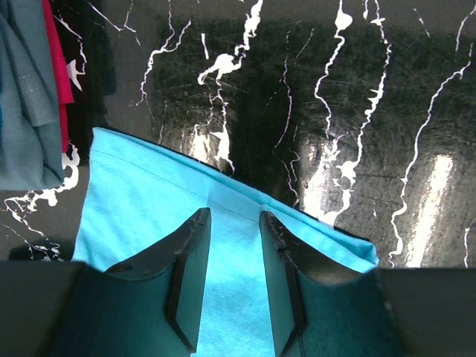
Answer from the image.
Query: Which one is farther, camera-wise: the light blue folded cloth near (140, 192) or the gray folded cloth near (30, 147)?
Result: light blue folded cloth
